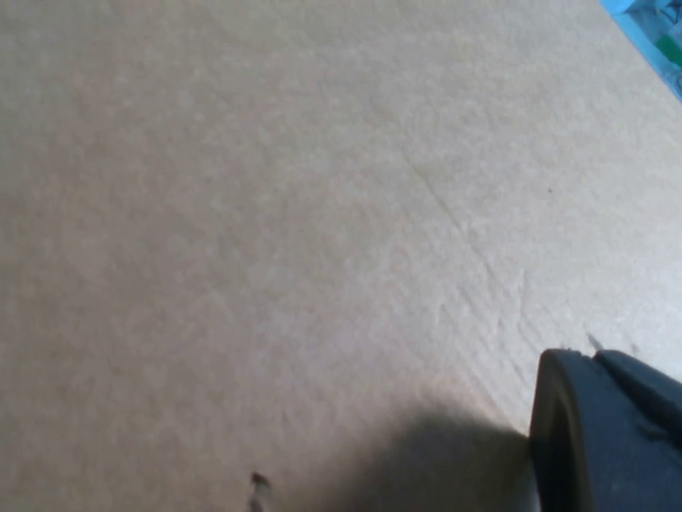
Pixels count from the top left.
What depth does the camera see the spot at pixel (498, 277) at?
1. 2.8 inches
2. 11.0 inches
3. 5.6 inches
3.
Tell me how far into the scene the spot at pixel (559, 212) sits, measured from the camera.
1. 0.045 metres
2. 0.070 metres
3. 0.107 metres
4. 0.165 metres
4.
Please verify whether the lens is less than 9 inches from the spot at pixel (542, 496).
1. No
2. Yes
2.
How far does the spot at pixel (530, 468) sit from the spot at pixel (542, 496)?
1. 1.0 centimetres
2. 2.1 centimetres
1.
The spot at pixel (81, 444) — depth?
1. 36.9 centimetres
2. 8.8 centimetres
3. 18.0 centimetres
2.
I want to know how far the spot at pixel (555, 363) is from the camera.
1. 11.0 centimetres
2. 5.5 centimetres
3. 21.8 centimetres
1.
